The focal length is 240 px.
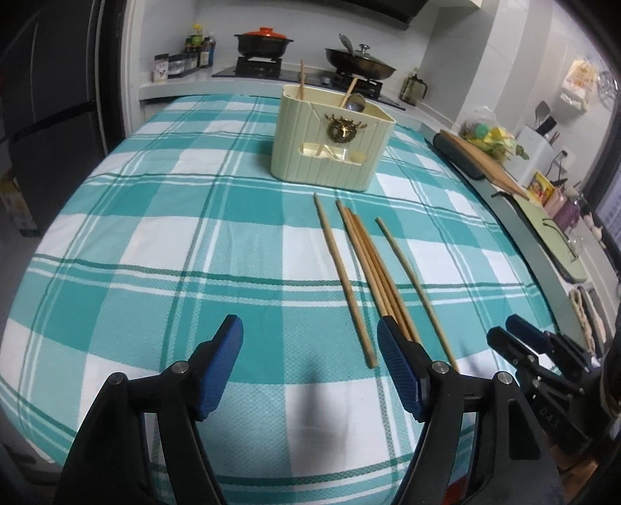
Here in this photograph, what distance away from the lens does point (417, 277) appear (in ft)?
0.88

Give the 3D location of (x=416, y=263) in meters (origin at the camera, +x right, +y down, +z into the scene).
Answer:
(0.136, 0.008, 0.282)

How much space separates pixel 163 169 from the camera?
11.98 inches

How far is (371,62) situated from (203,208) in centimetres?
88.5

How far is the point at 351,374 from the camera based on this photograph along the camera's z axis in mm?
176

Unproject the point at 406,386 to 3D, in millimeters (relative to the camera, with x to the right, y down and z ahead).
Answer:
(38, 51, 78)

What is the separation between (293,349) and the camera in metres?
0.18

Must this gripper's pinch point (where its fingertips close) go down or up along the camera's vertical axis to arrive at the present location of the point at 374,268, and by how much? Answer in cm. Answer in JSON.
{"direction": "up", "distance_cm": 2.3}

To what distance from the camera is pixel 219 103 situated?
0.55 metres

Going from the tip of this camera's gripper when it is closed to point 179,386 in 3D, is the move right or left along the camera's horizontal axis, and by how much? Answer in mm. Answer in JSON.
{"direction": "left", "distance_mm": 43}

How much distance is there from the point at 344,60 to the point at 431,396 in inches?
41.15

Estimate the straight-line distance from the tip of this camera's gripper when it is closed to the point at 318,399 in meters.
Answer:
0.08

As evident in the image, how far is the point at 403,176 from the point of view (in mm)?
442

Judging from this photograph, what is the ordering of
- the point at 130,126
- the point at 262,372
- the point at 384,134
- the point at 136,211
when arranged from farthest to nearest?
the point at 130,126, the point at 384,134, the point at 136,211, the point at 262,372

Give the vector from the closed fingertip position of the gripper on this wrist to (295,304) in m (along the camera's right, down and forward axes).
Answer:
(-0.011, 0.008, 0.080)

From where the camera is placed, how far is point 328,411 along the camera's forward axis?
153 millimetres

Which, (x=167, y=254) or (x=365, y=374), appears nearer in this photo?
(x=365, y=374)

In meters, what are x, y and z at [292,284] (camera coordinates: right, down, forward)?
(-0.015, 0.026, 0.225)

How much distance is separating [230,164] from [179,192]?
100 millimetres

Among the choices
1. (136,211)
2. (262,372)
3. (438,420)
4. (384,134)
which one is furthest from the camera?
(384,134)

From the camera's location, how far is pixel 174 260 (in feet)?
0.69

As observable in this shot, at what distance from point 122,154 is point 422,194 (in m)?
0.58

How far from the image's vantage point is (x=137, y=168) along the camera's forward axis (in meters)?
0.29

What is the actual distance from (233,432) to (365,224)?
0.28 meters

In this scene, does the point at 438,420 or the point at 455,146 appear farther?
the point at 455,146

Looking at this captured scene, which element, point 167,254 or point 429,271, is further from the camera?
point 429,271

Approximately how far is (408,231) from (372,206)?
6.6 centimetres
